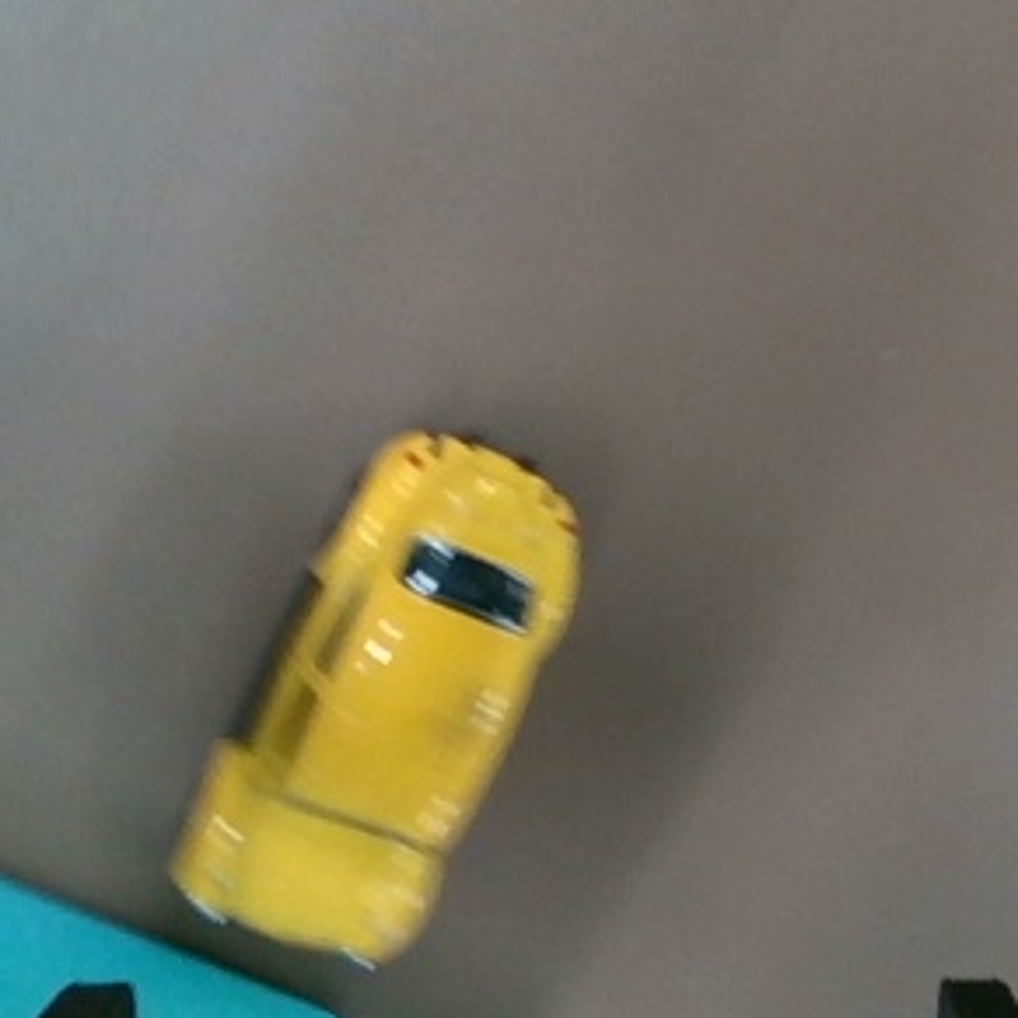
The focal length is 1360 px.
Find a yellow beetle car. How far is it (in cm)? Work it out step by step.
Location: (362, 750)
Endpoints: (271, 937), (501, 453)
Apparent span = sqrt((501 - 271)^2 + (937 - 453)^2) = 536 px
Actual span: about 9.9 cm
Depth = focal length * actual span / apparent span = 1360 * 9.9 / 536 = 25.1 cm
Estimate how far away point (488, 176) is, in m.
0.25
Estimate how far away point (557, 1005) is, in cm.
29.6
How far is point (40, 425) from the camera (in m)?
0.24
